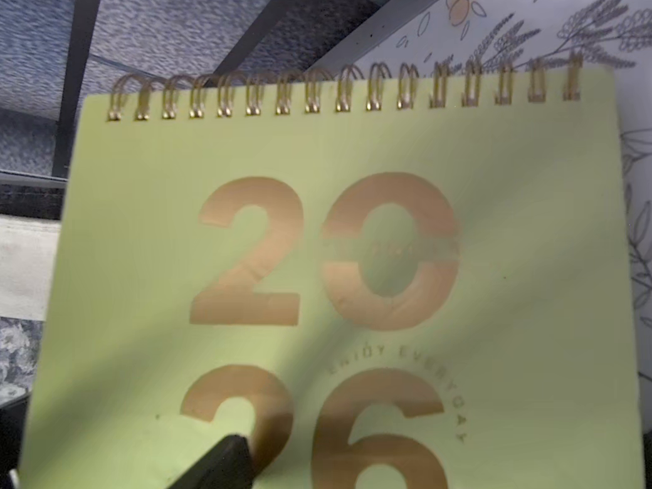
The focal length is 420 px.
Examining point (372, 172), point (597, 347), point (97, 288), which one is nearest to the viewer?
point (597, 347)

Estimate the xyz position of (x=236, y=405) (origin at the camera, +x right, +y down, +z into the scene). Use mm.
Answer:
(-19, 35, 110)

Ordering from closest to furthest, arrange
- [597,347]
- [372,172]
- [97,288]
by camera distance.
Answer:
[597,347], [372,172], [97,288]

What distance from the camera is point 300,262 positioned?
108mm

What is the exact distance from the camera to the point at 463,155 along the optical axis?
0.10 m

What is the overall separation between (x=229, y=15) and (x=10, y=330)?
0.35 m

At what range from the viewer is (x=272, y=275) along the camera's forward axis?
0.11 metres

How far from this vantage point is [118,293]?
127mm

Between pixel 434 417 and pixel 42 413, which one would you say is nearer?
pixel 434 417

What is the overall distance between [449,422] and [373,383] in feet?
0.06

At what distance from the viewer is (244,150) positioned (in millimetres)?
119

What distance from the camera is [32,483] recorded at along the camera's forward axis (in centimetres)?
13.0

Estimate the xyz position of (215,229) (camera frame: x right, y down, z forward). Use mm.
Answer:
(-26, -4, 119)

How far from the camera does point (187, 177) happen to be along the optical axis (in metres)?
0.12

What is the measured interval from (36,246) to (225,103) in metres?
0.40

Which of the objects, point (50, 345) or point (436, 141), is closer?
point (436, 141)

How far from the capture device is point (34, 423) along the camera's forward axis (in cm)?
13.1

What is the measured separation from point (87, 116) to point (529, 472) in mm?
144

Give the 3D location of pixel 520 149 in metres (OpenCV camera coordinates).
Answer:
(0.046, -0.021, 0.091)

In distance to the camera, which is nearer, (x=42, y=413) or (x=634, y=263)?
(x=634, y=263)

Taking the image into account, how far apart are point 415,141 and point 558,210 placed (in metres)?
0.04

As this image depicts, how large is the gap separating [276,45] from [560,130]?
0.852 ft

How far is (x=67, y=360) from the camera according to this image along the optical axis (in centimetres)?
12.9
